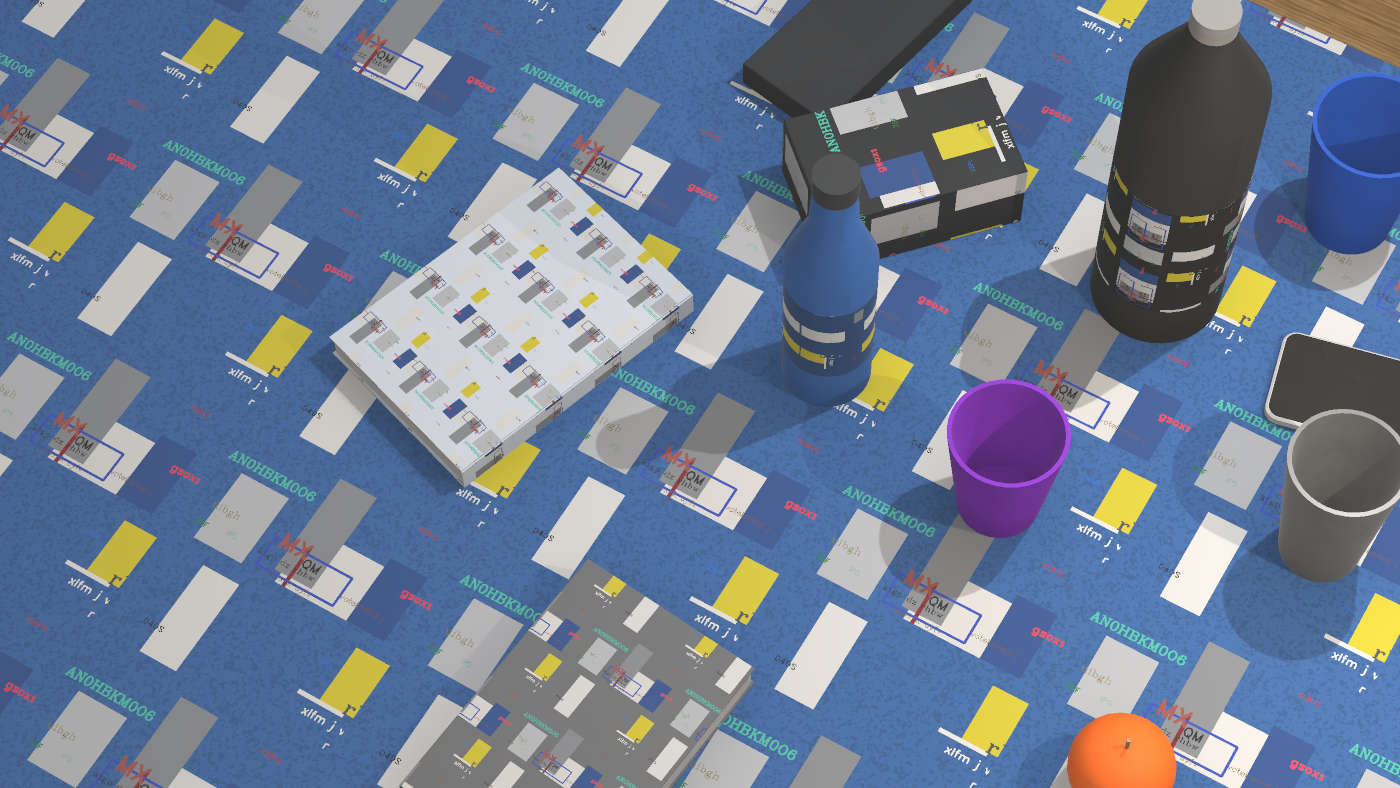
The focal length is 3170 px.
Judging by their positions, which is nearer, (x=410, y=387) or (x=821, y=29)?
(x=410, y=387)

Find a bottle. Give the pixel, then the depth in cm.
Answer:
[830,291], 196.9 cm

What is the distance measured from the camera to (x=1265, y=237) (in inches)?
84.83

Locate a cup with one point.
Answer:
(1005,451)

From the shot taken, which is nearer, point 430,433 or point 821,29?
point 430,433

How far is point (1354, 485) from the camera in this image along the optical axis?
2011mm

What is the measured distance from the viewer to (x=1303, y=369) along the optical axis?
209.3 centimetres

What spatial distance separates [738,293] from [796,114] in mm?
146

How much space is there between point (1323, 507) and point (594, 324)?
0.49m

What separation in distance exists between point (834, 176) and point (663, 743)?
0.36 m

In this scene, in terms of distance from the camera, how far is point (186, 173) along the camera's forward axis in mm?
2188

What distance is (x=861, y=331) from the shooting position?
79.60 inches

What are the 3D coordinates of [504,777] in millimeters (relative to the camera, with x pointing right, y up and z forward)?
(-120, -235, 1939)

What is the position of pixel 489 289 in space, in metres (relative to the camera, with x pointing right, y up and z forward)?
(-0.140, 0.070, 2.114)

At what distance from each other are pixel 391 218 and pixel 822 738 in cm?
48.2

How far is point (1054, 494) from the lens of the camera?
81.02 inches

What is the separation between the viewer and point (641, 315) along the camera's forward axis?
2.10 m

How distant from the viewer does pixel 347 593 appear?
6.648ft
